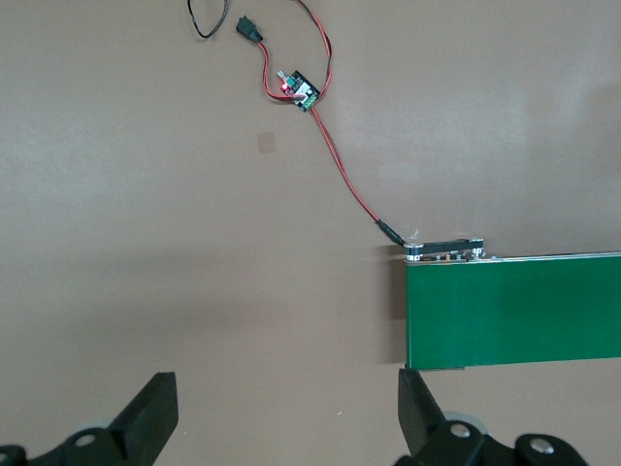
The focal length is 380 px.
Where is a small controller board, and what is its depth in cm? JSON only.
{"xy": [296, 84], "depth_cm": 52.7}
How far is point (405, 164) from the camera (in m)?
0.556
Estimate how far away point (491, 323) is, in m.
0.518
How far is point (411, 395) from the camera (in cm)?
12.9
